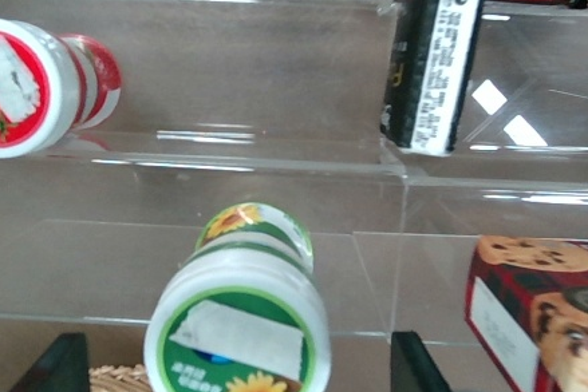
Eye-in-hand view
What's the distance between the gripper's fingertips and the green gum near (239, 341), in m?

Around 0.008 metres.

